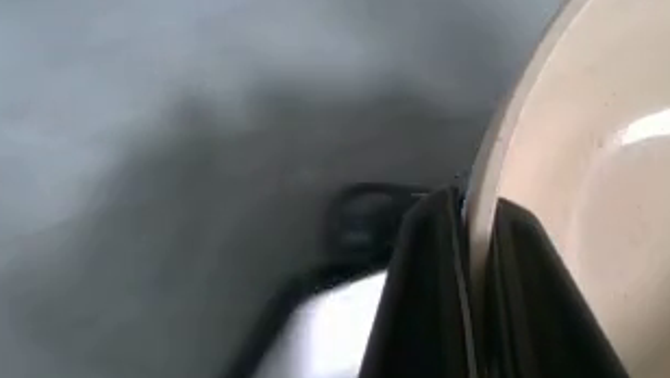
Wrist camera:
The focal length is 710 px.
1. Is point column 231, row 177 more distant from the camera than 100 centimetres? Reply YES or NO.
NO
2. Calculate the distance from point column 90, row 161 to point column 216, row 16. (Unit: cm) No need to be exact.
16 centimetres
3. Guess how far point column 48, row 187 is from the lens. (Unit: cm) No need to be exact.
63 centimetres
